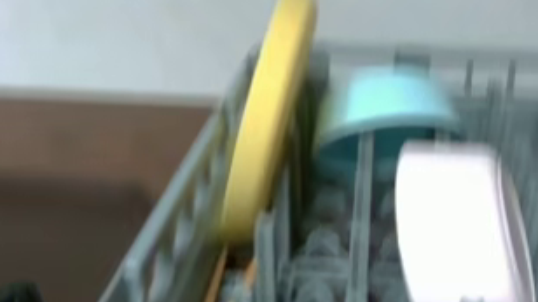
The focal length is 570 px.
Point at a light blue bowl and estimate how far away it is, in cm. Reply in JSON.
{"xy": [392, 102], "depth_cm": 38.9}
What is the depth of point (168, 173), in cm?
52.0
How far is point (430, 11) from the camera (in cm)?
58.9
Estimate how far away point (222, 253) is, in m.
0.39
